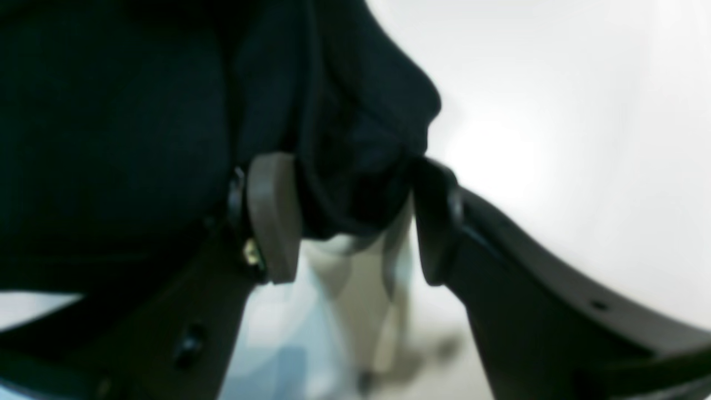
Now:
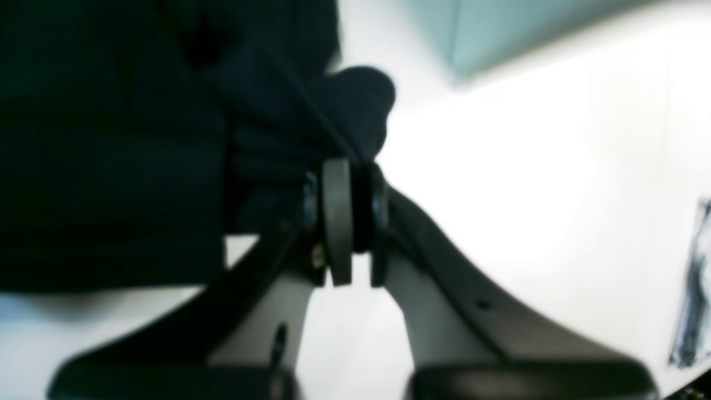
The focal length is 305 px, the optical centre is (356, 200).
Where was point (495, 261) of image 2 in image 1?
out of view
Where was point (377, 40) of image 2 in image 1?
out of view
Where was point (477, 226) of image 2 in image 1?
out of view
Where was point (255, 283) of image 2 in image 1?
on the gripper
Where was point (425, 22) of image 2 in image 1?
out of view
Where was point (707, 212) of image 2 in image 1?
out of view
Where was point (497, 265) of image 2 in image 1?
out of view
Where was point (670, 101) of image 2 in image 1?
out of view
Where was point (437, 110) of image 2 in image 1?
out of view
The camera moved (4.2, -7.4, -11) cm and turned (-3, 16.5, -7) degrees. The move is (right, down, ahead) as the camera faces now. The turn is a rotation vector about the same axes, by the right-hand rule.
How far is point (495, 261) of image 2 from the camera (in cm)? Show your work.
Match in image 1: out of view, so can't triangulate
Depth by eye ~ 29.1 cm
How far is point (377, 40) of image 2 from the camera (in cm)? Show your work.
Match in image 1: out of view, so can't triangulate
Depth by eye ~ 23.5 cm
